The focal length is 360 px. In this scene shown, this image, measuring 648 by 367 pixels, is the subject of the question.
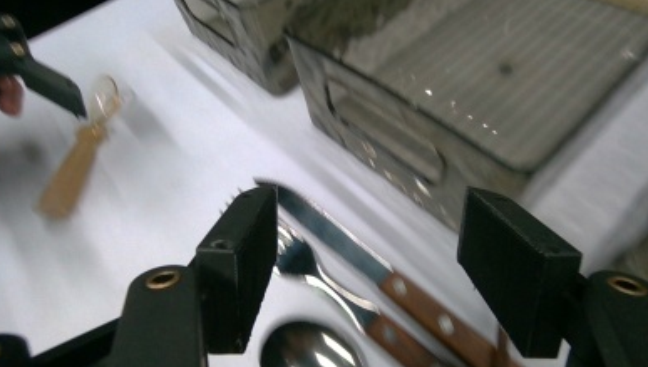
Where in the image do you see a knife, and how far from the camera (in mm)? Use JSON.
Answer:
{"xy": [355, 255], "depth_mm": 199}

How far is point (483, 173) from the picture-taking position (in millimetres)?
146

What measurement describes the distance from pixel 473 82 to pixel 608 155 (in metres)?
0.10

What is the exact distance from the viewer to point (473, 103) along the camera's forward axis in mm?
248

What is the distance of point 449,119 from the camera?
24.4 centimetres

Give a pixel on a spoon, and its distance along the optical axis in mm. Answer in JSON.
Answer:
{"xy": [313, 361], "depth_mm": 170}

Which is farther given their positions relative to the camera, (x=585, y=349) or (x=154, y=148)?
(x=154, y=148)

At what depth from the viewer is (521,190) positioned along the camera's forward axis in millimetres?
137

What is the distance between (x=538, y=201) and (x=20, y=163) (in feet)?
1.24

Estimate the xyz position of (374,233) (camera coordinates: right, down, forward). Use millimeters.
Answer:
(29, 29, 208)

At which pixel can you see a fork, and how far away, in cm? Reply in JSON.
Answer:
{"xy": [313, 277], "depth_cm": 20.0}

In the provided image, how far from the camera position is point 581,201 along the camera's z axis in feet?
0.65

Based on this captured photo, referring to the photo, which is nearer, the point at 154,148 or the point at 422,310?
the point at 422,310

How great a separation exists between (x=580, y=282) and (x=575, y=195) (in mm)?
161

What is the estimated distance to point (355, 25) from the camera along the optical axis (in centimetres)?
24.3

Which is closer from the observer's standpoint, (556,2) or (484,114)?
(484,114)

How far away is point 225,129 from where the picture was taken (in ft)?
0.91

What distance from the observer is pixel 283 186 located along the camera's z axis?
0.776 ft

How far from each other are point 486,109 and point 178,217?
21.8 cm

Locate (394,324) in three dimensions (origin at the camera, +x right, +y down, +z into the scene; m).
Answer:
(0.034, 0.067, 0.172)
